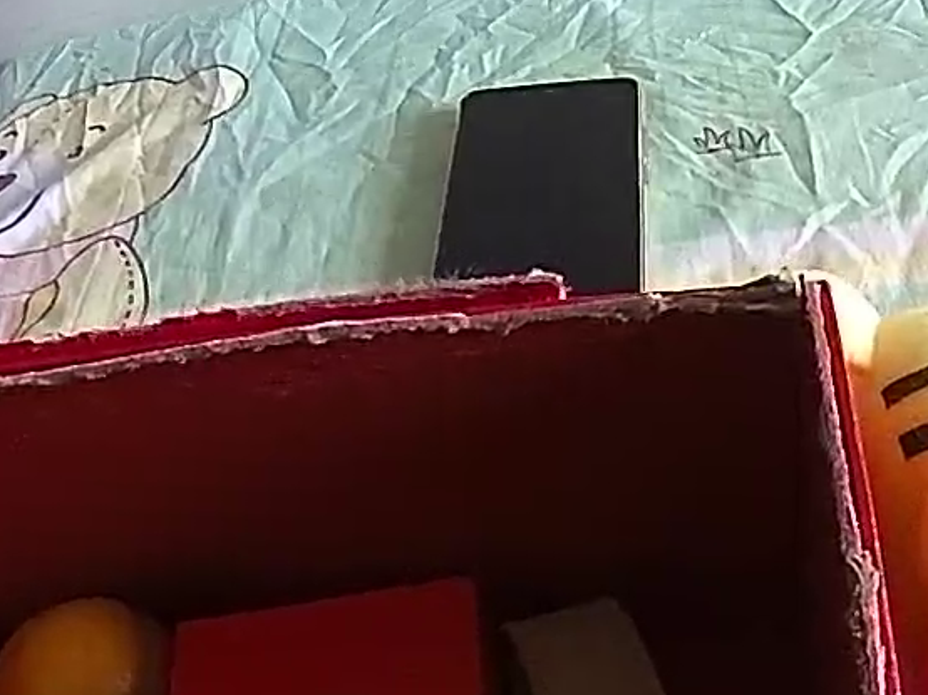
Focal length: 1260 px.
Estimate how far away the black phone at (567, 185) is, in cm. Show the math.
Real size: about 7.6 cm
Edge pixels: (445, 190), (646, 183)
Size in the image = sqrt((646 - 445)^2 + (190 - 183)^2) = 201 px
Depth = focal length * real size / size in the image = 1260 * 7.6 / 201 = 47.6 cm
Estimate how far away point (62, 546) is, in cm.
31.2
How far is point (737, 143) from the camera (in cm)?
47.1
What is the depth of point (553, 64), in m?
0.52
